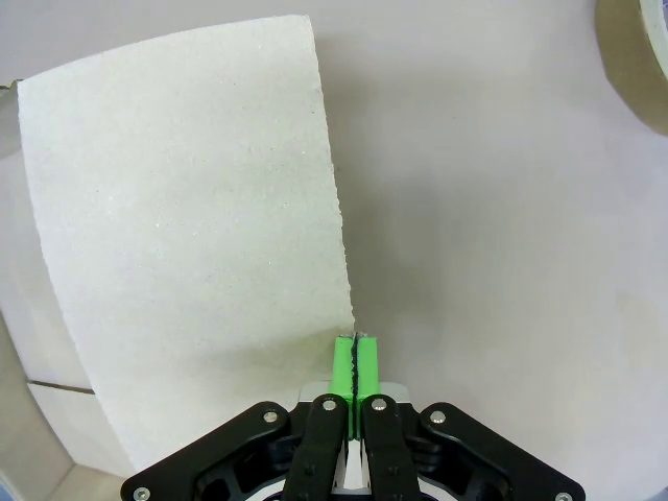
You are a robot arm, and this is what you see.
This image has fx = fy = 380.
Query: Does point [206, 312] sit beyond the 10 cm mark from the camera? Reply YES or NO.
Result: YES
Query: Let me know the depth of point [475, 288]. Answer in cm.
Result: around 20.9 cm
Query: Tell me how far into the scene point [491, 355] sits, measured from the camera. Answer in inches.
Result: around 8.7 in
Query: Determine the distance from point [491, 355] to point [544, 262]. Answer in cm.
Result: around 6.7 cm
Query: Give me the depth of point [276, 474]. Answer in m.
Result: around 0.099 m
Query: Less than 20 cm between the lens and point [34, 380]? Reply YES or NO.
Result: NO
